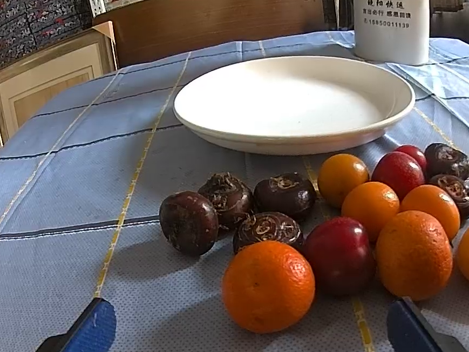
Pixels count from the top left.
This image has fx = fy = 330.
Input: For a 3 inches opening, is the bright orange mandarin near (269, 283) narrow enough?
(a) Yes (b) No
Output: (a)
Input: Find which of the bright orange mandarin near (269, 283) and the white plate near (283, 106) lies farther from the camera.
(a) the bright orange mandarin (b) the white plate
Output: (b)
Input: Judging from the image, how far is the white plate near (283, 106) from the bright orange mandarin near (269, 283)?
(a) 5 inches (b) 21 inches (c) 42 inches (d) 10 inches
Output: (d)
